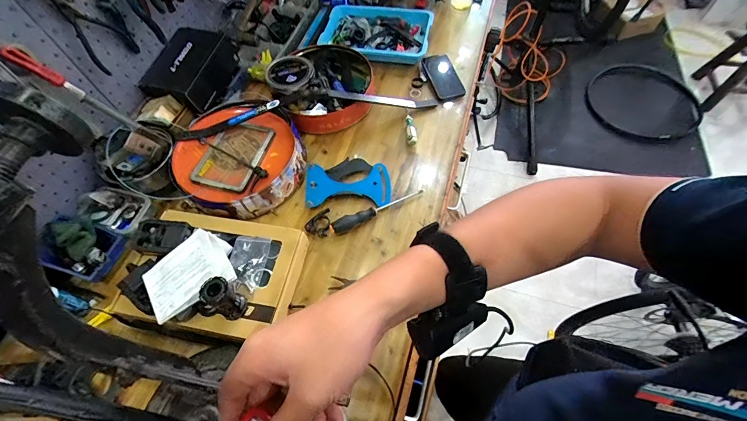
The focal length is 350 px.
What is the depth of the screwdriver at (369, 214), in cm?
77.5
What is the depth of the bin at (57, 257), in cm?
72.3
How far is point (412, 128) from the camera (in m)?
0.87
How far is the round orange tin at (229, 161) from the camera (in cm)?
82.1
